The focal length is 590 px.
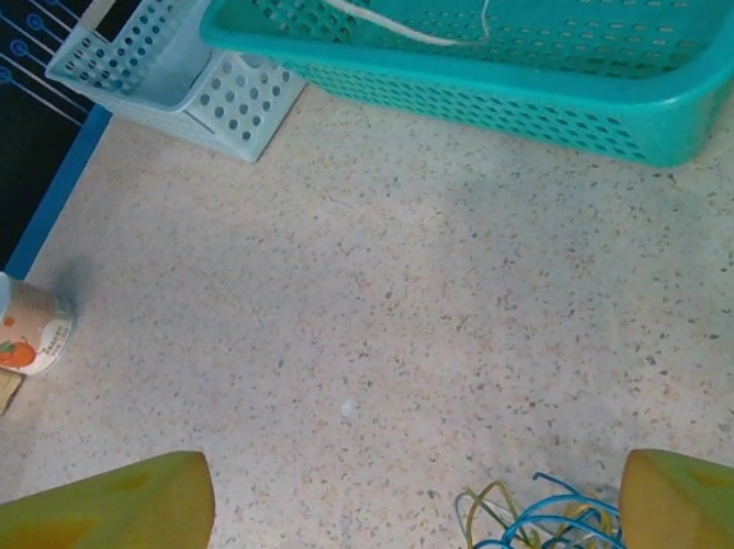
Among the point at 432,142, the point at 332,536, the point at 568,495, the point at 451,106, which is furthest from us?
the point at 432,142

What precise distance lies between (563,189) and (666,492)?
0.265m

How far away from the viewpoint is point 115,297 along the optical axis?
1.715 feet

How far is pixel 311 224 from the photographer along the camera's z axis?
0.423m

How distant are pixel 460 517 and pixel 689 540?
225 millimetres

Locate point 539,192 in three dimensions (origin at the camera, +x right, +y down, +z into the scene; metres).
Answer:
(0.098, -0.046, 0.328)

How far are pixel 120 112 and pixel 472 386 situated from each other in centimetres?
49.5

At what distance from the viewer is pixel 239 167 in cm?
50.0

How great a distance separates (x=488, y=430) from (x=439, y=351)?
0.052 metres

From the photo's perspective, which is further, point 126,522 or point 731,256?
point 731,256

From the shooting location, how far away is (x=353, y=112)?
1.468ft

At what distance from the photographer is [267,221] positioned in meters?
0.451

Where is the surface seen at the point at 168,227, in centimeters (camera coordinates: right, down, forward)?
(-17.0, -4.1, 52.2)

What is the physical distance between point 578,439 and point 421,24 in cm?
32.1

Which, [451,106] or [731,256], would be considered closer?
[731,256]

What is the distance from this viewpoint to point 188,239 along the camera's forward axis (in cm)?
49.8

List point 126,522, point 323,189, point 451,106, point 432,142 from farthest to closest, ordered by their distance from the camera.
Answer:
1. point 323,189
2. point 432,142
3. point 451,106
4. point 126,522

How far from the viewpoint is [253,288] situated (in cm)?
42.9

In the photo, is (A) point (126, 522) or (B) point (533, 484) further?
(B) point (533, 484)

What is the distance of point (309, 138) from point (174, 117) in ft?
0.336

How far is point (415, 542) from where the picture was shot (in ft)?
0.944

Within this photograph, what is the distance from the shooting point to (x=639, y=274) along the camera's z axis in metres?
0.278

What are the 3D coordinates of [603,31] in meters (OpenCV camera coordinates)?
(0.142, -0.147, 0.344)
